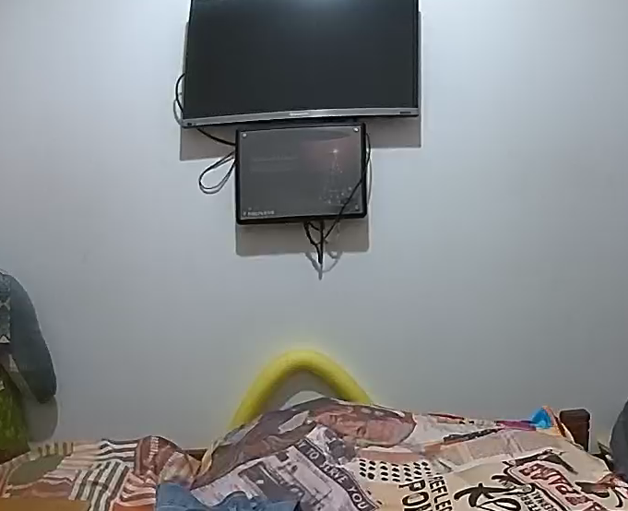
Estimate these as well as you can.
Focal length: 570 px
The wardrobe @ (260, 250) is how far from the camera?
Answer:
I don't see any wardrobe in this image.
